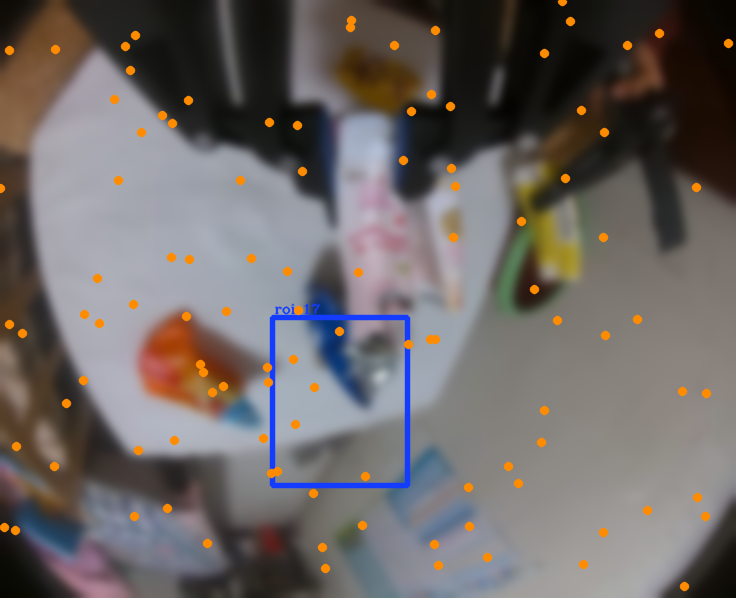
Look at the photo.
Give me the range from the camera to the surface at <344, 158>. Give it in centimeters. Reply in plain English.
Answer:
Somewhere near 9.3 centimetres.
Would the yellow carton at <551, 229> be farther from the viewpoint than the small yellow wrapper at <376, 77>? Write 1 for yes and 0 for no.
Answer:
1
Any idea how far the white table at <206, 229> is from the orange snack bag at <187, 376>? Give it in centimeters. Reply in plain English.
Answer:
About 13.0 centimetres, straight-line.
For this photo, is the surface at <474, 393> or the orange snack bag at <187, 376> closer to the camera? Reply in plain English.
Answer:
I'd say the orange snack bag at <187, 376>.
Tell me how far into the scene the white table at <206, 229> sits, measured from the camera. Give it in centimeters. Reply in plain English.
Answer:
19.4 centimetres or so.
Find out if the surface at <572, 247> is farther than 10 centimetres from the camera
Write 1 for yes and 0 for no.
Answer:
1
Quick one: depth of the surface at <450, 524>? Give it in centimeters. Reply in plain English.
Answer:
Around 65.7 centimetres.
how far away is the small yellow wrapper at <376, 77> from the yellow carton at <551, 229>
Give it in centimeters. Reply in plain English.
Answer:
I'd say 20.8 centimetres.
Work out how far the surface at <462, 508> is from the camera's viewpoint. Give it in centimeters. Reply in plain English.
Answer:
Its depth is about 64.3 centimetres.
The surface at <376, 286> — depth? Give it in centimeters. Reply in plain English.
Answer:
Around 12.1 centimetres.
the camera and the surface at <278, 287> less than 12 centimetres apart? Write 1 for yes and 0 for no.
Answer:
0
